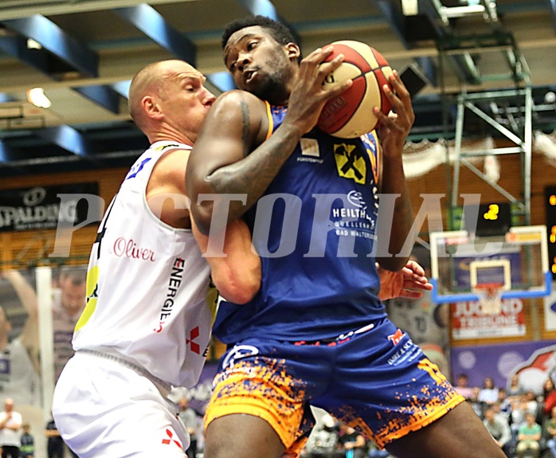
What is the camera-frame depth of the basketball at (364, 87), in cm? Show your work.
Opposite edges: (353, 40), (353, 138)
Actual span across the line of sight ≈ 33.3 cm
Apparent span = 138 − 40 = 98 px
Focal length ≈ 940 px
Depth = focal length × actual span / apparent span = 940 × 33.3 / 98 = 319.4 cm
